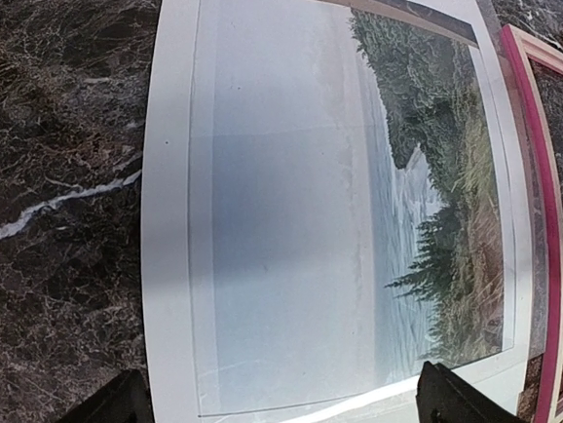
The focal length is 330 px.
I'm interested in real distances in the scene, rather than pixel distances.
How much distance lies between pixel 213,44 and pixel 216,309, point to point? -> 16.2 cm.
Tell me by how much pixel 558,121 is farther from the camera than pixel 336,192. -> 9.2 cm.
How far apart are pixel 36,100 and pixel 377,358 in real space, point to point? -> 27.1 cm.
Can you tell how far pixel 216,309 is from the camera? -> 17.5 cm.
Give me the range from the camera to pixel 178,25. -> 19.0 cm.
Pixel 36,100 — depth? -> 16.2 cm.
